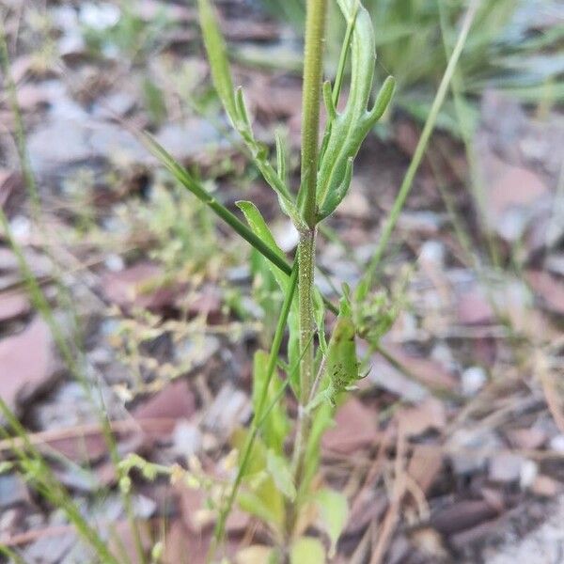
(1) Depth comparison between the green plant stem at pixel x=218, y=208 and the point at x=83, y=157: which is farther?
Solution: point at x=83, y=157
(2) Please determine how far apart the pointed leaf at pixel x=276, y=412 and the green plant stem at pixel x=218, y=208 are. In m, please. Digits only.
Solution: 0.095
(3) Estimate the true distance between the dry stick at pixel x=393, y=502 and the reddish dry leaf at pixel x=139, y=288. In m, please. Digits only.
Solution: 0.126
